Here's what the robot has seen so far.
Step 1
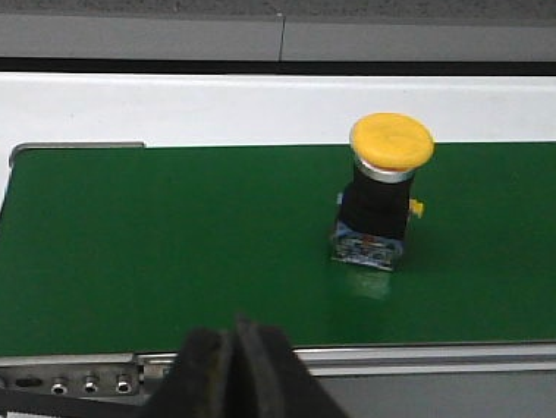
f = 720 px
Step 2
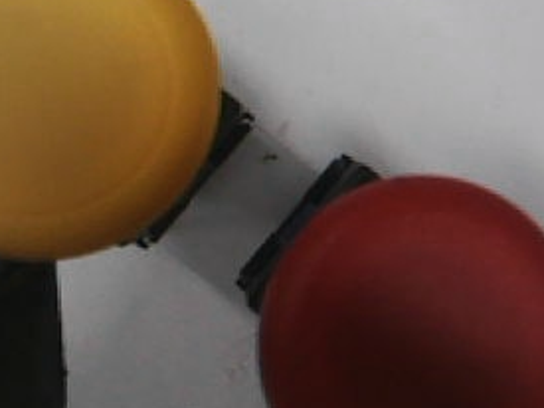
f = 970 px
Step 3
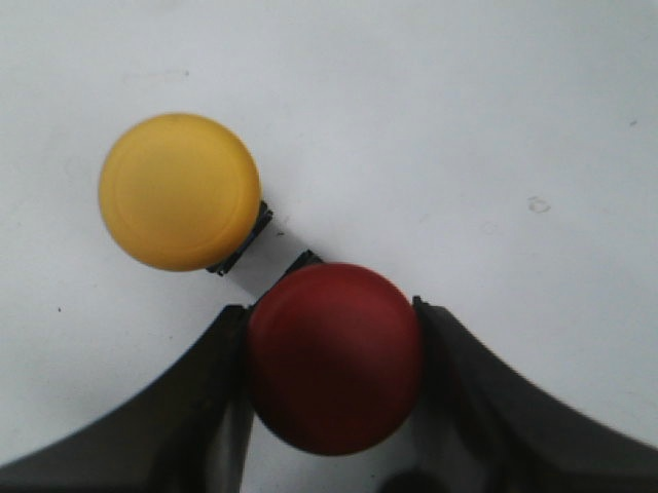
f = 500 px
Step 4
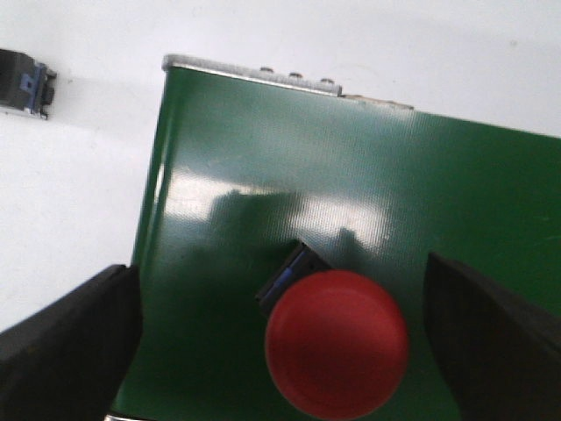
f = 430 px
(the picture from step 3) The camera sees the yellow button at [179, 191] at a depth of 0.12 m.
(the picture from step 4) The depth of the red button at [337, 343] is 0.11 m.
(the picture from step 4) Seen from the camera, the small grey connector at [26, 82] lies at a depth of 0.23 m.
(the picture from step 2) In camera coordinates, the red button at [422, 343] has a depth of 0.11 m.
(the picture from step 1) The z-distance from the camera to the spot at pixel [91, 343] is 0.32 m.
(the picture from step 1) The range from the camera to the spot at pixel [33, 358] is 0.31 m.
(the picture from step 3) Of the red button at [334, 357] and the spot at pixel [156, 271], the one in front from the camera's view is the red button at [334, 357].
